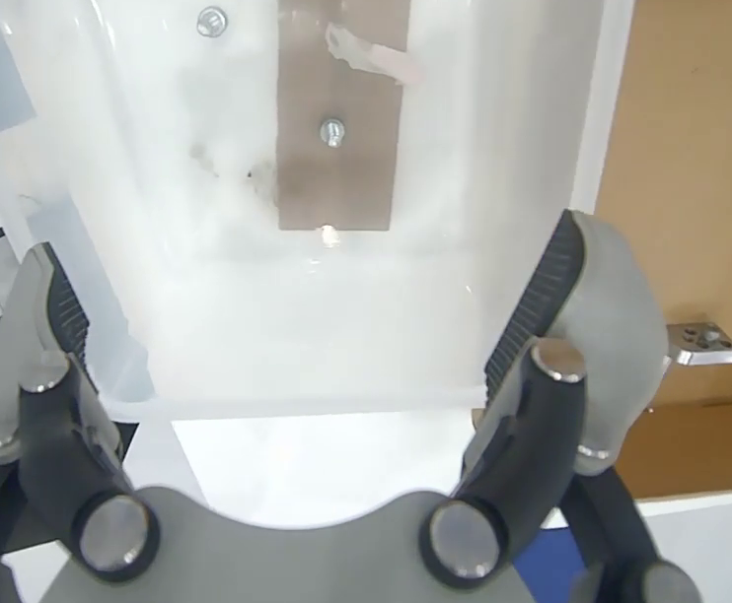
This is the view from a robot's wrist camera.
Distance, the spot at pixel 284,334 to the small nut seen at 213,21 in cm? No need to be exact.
19 centimeters

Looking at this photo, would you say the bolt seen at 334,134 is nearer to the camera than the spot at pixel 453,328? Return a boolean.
true

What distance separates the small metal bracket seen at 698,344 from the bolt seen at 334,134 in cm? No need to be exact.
26 centimeters

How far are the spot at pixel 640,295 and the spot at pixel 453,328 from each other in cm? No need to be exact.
22 centimeters

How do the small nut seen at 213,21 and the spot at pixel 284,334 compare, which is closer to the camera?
the small nut seen at 213,21

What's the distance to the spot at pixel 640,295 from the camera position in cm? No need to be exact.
10 centimeters

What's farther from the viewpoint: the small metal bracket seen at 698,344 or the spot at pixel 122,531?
the small metal bracket seen at 698,344

